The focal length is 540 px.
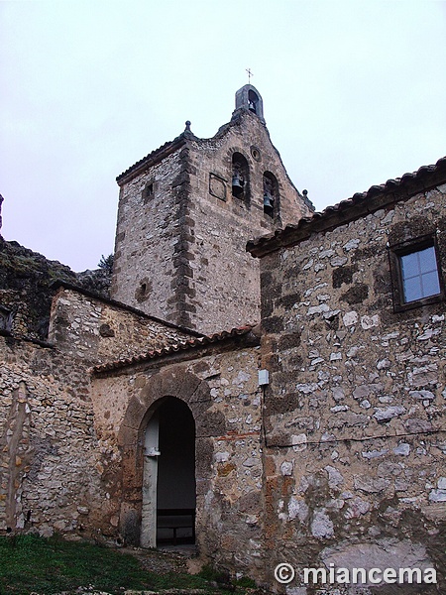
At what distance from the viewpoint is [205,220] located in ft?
45.6

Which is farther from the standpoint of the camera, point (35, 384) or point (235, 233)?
point (235, 233)

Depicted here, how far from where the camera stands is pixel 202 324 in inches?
501

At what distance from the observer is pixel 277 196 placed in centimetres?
1639

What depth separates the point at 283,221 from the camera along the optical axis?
16.2 meters

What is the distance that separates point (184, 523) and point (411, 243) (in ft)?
23.9

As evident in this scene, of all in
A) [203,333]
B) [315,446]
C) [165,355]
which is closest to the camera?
[315,446]

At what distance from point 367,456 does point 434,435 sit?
779 mm

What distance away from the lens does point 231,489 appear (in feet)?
22.7

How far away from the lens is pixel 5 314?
38.7ft

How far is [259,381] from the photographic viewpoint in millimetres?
7043

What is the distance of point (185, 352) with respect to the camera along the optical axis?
8.16 metres

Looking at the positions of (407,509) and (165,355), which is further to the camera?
(165,355)

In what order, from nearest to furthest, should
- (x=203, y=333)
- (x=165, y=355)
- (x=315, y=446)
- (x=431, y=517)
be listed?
1. (x=431, y=517)
2. (x=315, y=446)
3. (x=165, y=355)
4. (x=203, y=333)

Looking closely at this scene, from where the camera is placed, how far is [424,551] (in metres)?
5.22

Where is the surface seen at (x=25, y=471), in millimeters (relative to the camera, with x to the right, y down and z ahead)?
(-3037, 2672, 8289)

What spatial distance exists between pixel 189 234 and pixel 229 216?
5.57 feet

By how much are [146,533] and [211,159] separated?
32.2 feet

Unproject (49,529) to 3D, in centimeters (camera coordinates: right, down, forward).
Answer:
(-269, 358, 834)

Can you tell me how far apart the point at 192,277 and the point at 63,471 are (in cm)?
562

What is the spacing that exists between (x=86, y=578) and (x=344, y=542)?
113 inches

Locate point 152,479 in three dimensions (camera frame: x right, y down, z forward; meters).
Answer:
(-1.14, 2.94, 8.72)

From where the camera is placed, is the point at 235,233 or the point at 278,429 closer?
the point at 278,429
